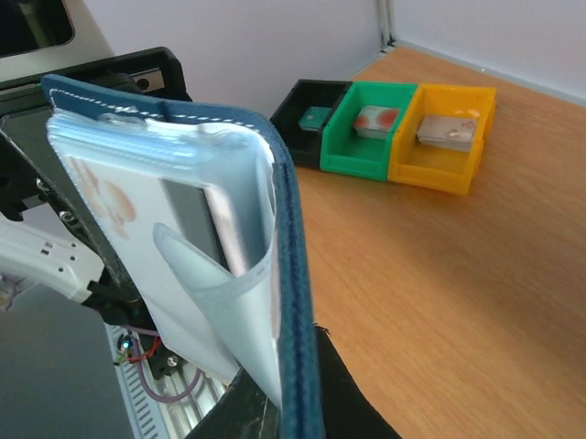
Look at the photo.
What does the yellow bin measure across (millimeters)? Leave out the unit.
=> 123
Which is closer to where the photo was taken from, the yellow bin or the edge-on card holder @ <90, 101>?
=> edge-on card holder
Estimate the real-world distance between the edge-on card holder @ <90, 101> and the yellow bin @ <417, 171>. [millimeters] Leave out the unit.
=> 518
